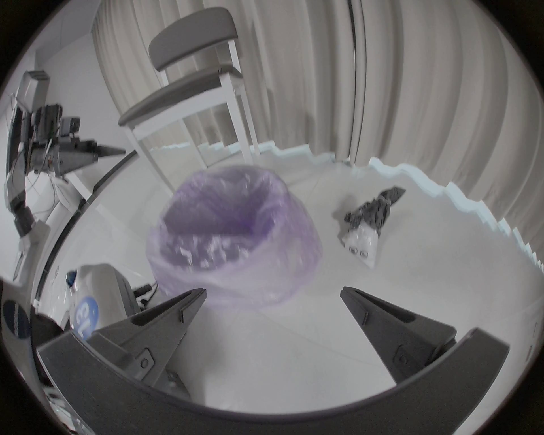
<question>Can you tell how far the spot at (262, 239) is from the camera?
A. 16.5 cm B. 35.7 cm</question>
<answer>A</answer>
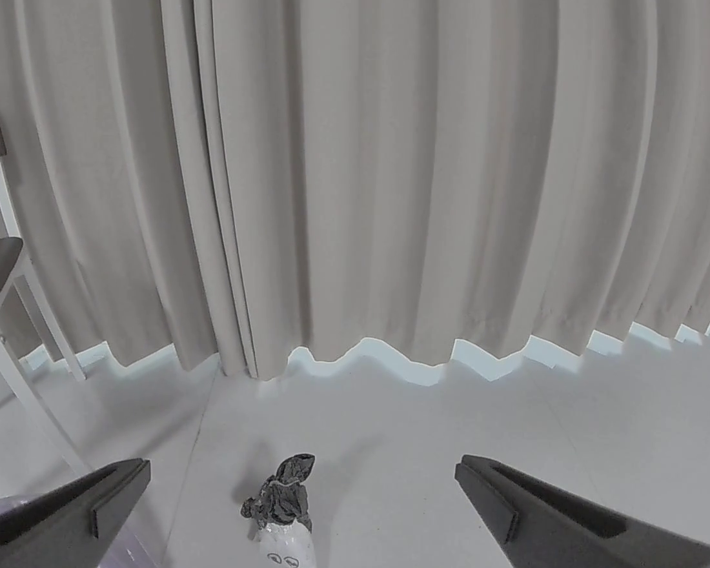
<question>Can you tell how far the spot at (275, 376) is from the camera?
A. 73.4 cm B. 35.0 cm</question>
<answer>A</answer>
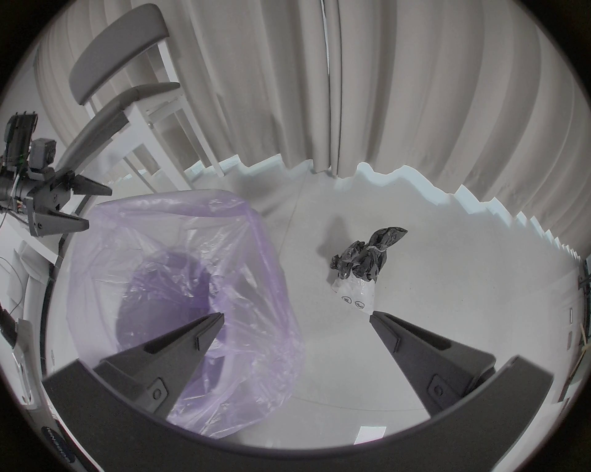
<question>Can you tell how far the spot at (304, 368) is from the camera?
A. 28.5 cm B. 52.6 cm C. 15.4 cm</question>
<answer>A</answer>
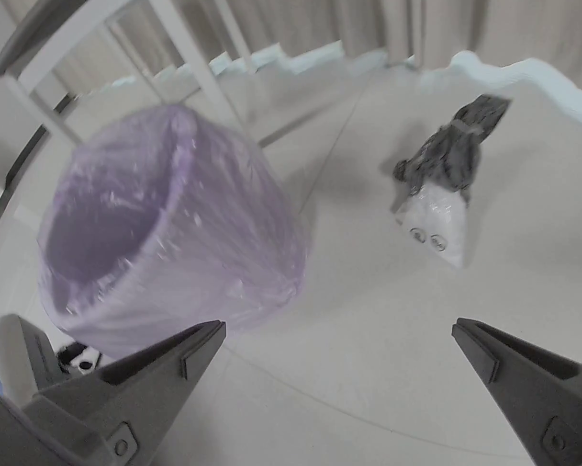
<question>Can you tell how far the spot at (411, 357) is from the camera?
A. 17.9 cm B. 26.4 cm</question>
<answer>B</answer>
